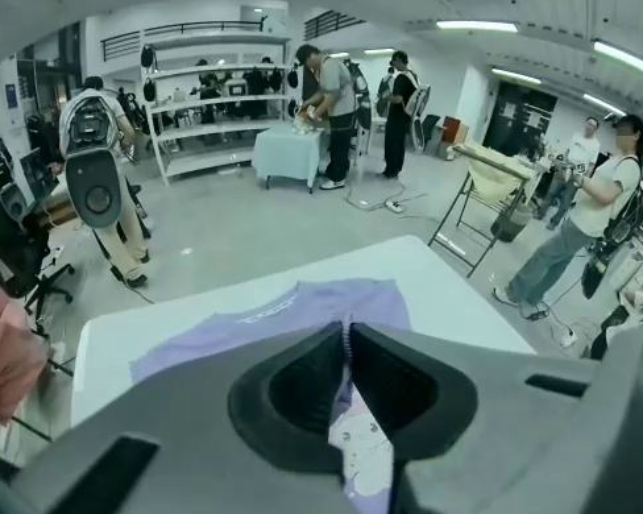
**Which of the surface at column 200, row 156 and the surface at column 431, row 243 is the camera farther from?**
surface at column 200, row 156

**If you stretched a string from the surface at column 336, row 291 straight to the surface at column 211, row 187, how long would it be (meters)? Just the number.**
2.55

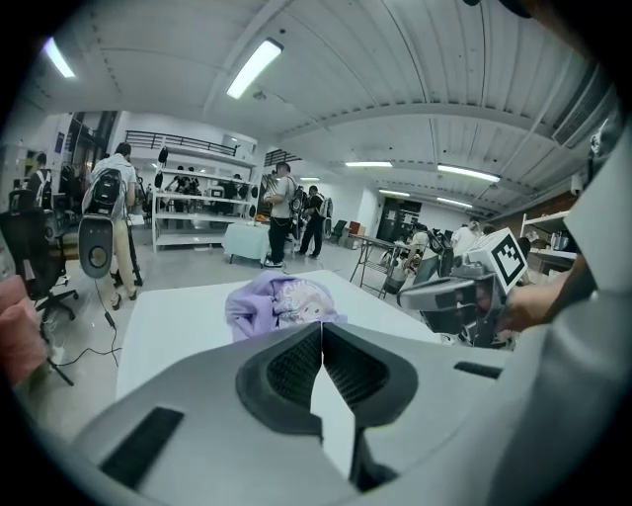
**Which of the surface at column 358, row 151 and the surface at column 268, row 247 is the camera farther from?**
surface at column 358, row 151

**If you stretched a string from the surface at column 366, row 302 straight to the surface at column 405, row 207, how long would it be (meters)? Just the number.**
5.85

